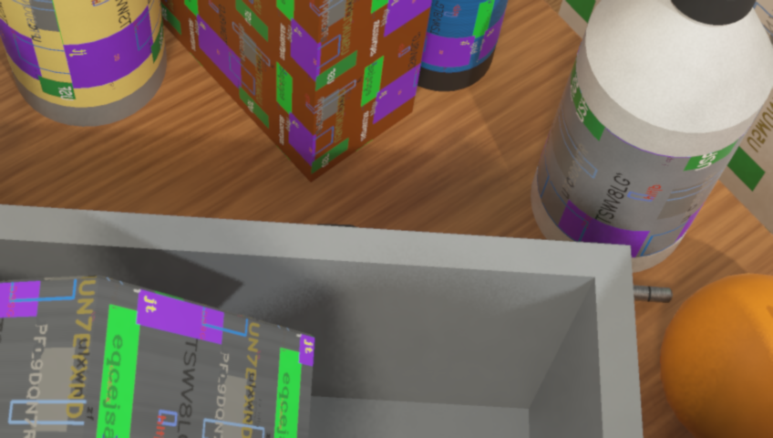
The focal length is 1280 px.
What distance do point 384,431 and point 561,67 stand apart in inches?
7.55

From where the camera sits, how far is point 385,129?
21.74 inches

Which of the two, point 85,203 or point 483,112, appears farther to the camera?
point 483,112

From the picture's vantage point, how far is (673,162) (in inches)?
17.79

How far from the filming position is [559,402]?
0.437 metres

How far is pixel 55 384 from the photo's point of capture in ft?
0.904

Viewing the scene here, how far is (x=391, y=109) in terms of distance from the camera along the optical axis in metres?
0.541

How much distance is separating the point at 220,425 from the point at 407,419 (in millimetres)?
187

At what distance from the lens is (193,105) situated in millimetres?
553

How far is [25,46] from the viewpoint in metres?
0.501

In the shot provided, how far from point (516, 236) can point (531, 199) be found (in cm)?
1.9

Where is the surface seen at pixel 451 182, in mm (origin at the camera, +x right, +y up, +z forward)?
(28, 16, 545)

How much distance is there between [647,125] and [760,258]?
0.132 m

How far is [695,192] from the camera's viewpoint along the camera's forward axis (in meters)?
0.477

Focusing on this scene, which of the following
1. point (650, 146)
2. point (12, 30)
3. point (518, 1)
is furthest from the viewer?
point (518, 1)

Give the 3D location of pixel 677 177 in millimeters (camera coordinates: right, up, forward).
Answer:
(105, 15, 461)

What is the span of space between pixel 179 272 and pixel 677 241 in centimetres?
22.3

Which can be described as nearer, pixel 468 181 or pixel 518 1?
pixel 468 181

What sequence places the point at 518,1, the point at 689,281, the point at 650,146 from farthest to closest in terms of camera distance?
1. the point at 518,1
2. the point at 689,281
3. the point at 650,146

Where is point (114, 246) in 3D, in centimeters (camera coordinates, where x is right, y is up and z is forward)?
(-8.2, -0.8, 38.6)

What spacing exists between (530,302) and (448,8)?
154 millimetres

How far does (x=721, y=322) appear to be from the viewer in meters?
0.458

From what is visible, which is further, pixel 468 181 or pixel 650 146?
pixel 468 181
